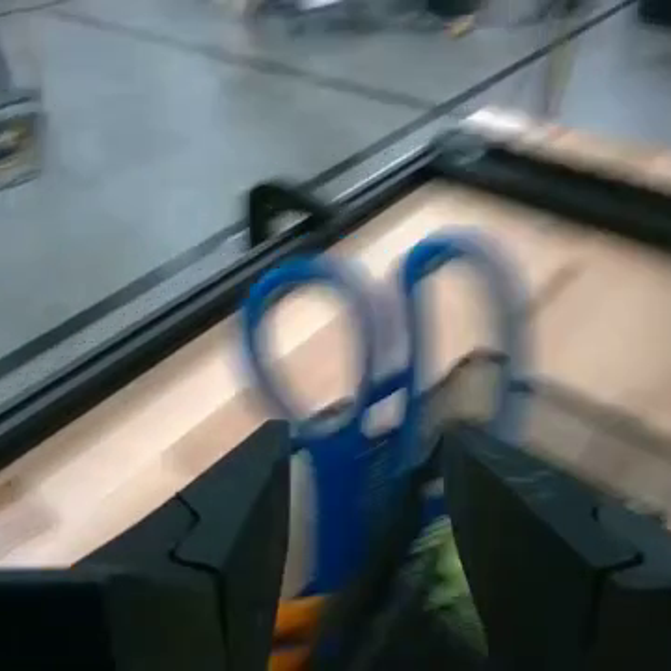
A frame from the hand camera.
How long is a straight line from the fingertips to the blue-handled scissors? (in centimetres) Return JSON.
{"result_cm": 4.4}
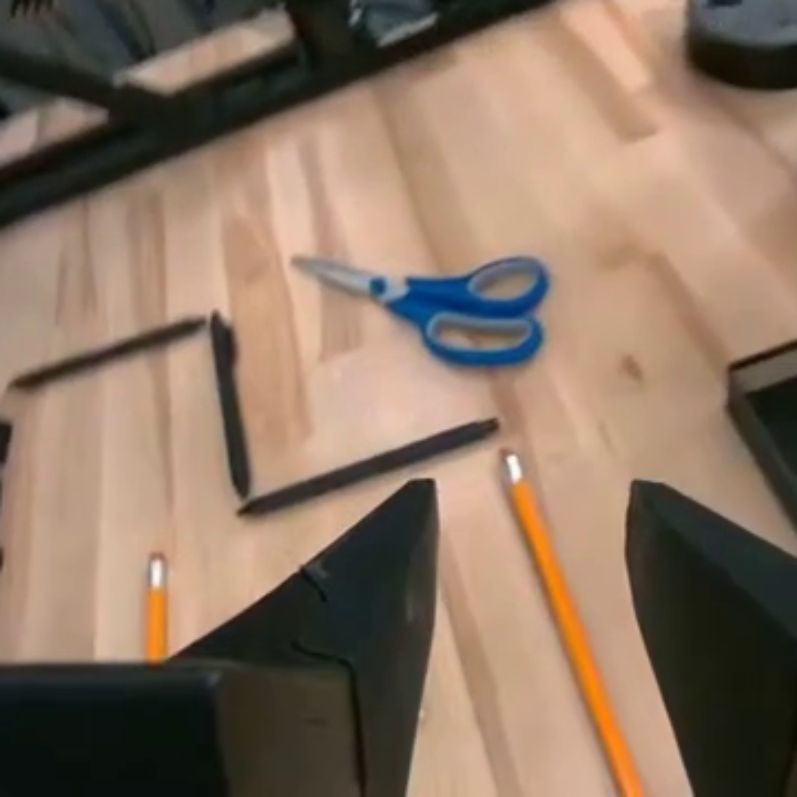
How long is a straight line from the fingertips to the pencil at (521,497)? (in centimetres) Return JSON.
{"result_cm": 23.7}
